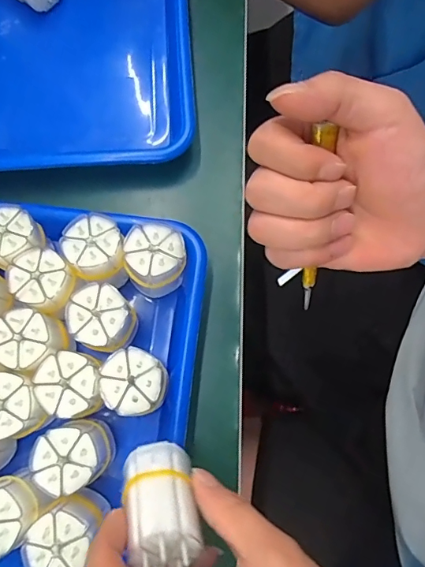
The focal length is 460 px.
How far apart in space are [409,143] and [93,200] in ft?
0.87

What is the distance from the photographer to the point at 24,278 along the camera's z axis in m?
0.29

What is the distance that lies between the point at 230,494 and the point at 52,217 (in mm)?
226

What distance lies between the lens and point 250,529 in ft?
0.76

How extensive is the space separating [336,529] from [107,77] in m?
0.49

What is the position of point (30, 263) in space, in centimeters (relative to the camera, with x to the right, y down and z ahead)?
(-11.8, -1.3, 29.1)

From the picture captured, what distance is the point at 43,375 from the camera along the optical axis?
27.4 cm

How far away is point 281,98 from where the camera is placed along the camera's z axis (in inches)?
8.30

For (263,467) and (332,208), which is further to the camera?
(263,467)

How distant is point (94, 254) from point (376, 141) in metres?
0.18

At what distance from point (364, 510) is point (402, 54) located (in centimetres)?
53.0

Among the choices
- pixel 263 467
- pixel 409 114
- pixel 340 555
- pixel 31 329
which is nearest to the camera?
pixel 409 114

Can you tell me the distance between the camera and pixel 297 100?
0.21 meters

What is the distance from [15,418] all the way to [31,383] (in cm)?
2.2

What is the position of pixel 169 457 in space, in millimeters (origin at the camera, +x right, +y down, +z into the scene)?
(-24, 98, 260)

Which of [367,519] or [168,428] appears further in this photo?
[367,519]

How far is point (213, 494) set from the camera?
0.805 feet

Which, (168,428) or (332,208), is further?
(168,428)

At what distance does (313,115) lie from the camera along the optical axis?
217 mm

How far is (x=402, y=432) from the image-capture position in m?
0.45

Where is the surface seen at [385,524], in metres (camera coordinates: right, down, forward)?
(0.172, 0.240, 0.471)

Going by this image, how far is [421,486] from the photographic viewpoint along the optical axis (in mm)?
418

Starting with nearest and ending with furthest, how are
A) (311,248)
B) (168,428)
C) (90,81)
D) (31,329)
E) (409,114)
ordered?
(409,114) < (311,248) < (31,329) < (168,428) < (90,81)
